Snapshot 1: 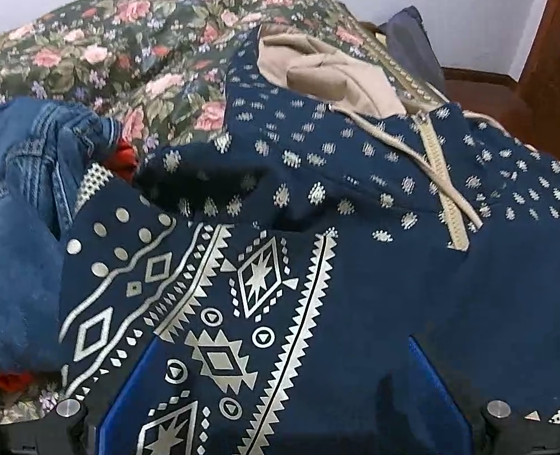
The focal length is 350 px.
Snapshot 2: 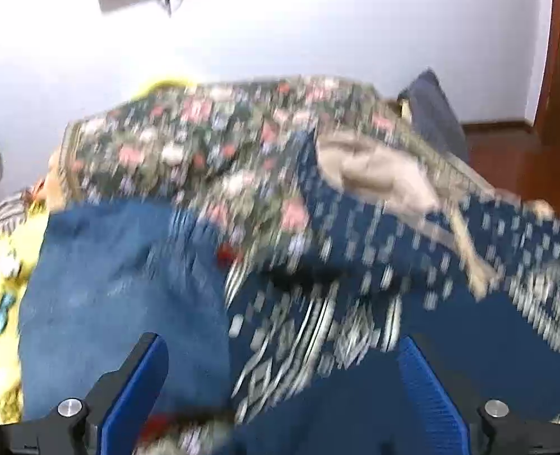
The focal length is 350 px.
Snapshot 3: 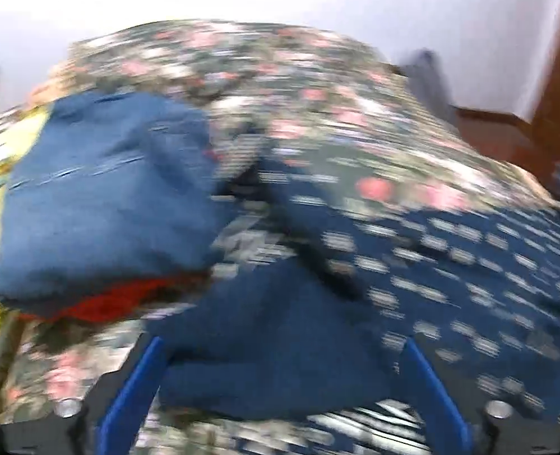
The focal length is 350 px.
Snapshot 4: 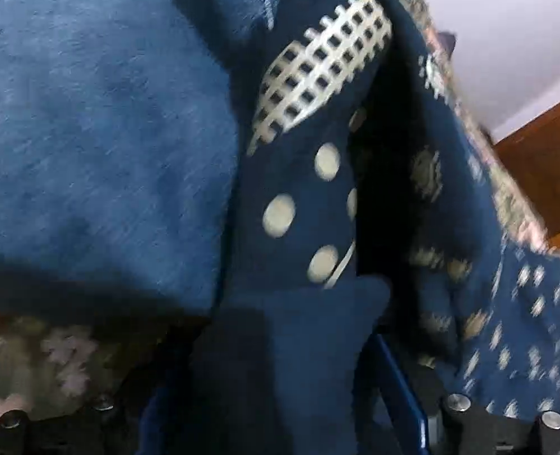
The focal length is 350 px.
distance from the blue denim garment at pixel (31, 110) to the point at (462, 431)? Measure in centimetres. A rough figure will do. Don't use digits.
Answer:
Twelve centimetres.
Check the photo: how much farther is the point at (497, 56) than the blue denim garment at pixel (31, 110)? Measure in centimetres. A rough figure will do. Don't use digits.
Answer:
One hundred twenty-eight centimetres.
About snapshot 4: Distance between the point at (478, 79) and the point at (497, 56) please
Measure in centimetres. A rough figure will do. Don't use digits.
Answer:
Twenty centimetres.
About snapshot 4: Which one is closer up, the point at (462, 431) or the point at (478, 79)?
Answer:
The point at (462, 431).
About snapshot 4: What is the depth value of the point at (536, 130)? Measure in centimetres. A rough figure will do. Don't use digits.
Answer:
One hundred sixty centimetres.
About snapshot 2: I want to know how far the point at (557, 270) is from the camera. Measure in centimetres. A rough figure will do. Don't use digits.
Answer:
Twenty-nine centimetres.
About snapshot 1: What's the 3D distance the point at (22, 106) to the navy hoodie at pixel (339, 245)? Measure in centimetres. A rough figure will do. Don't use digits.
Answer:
Twenty-seven centimetres.
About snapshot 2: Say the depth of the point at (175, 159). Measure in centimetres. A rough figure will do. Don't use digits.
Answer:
Fifty-three centimetres.
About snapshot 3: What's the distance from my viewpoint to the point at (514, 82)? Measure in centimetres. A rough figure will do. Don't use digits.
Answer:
One hundred sixty-five centimetres.
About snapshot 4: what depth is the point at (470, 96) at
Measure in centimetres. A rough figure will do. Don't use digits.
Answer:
One hundred sixty-four centimetres.
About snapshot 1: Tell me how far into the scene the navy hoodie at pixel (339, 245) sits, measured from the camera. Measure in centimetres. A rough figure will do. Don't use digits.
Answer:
Twenty centimetres.
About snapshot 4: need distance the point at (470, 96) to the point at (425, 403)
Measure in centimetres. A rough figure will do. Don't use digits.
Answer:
Two hundred five centimetres.
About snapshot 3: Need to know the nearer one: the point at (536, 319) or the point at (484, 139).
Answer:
The point at (536, 319).
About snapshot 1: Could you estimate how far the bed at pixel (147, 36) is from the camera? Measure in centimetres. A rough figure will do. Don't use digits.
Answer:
Forty-three centimetres.
